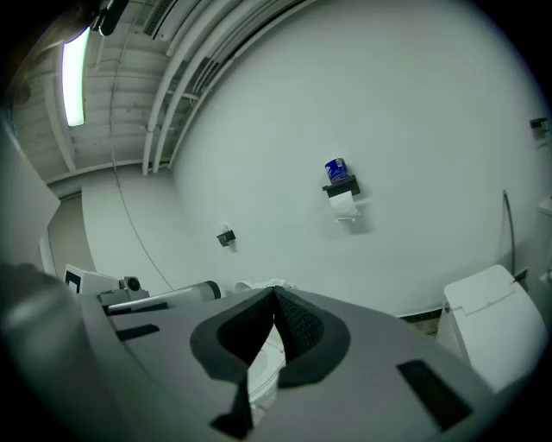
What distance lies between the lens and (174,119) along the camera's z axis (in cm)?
119.7

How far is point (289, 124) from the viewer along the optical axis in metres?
0.713

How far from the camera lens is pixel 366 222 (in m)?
0.626

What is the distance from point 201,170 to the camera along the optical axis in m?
1.338

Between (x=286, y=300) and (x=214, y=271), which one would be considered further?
(x=214, y=271)

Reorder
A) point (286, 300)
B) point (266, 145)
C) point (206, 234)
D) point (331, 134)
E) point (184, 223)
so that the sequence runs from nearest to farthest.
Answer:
point (286, 300) < point (331, 134) < point (266, 145) < point (206, 234) < point (184, 223)

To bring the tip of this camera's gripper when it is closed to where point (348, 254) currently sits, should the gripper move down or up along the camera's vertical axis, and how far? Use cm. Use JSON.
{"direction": "down", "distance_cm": 14.6}

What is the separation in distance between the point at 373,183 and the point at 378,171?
2.66 inches

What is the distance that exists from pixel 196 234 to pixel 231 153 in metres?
1.390

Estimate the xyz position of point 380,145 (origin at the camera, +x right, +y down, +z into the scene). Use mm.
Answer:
(524, -380, 492)

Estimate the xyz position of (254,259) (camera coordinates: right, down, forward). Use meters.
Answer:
(-0.208, 0.362, 1.207)

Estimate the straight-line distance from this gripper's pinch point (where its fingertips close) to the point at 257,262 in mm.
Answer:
1152

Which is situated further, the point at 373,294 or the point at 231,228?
the point at 231,228

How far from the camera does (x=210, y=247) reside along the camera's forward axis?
164.0 centimetres

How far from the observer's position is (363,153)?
21.70 inches

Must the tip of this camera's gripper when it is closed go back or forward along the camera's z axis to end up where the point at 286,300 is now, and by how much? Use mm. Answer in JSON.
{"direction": "back", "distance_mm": 25}

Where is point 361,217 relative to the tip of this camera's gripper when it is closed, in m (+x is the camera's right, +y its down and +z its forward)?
(0.475, -0.077, 0.530)

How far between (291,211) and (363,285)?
2.250 feet

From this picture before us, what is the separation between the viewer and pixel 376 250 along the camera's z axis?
0.622 metres

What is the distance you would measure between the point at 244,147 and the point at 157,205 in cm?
183.4

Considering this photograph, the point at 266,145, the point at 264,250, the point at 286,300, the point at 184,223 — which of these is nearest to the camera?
the point at 286,300

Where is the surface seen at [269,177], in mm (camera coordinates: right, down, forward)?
(-45, -310, 889)

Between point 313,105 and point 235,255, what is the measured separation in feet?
4.740

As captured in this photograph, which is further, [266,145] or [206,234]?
[206,234]

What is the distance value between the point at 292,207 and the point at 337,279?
0.577 m

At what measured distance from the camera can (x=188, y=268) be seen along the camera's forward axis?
1785mm

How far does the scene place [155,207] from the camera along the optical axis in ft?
5.373
